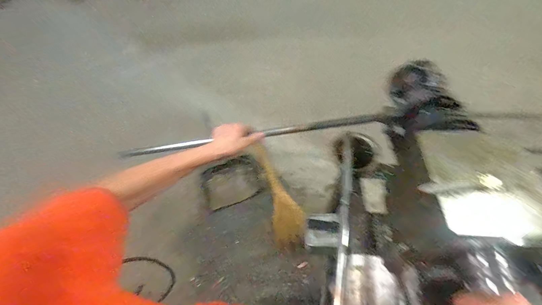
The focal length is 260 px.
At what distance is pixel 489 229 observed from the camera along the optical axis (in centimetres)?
34.4

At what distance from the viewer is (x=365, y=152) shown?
73.3cm

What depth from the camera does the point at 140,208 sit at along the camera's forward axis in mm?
438

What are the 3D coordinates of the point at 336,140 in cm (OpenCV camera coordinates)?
(18.9, -3.6, 74.8)

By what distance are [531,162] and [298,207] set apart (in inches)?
23.27

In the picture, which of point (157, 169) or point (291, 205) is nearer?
point (157, 169)

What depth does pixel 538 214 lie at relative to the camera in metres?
0.35

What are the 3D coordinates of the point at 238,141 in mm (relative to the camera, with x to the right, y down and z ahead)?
(-69, -22, 544)

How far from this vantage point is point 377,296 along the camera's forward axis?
0.55 meters

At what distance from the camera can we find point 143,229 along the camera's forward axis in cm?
45.2

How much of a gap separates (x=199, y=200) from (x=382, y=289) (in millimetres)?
430

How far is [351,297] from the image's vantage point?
571 millimetres

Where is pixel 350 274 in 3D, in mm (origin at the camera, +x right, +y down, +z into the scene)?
(188, 290, 611)

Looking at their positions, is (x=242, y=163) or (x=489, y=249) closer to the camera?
(x=489, y=249)

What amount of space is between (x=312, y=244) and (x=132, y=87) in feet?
1.93

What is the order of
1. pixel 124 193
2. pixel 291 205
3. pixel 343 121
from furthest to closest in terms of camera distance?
1. pixel 291 205
2. pixel 343 121
3. pixel 124 193

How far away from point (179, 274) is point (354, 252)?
401 millimetres

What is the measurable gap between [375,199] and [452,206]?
12.54 inches

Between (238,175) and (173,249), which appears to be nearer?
(173,249)

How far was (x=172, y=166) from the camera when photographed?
464mm

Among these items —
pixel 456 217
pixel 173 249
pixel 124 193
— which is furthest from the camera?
pixel 173 249

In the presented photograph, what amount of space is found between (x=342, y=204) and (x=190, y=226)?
41.3 centimetres

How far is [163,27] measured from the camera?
43.0 centimetres
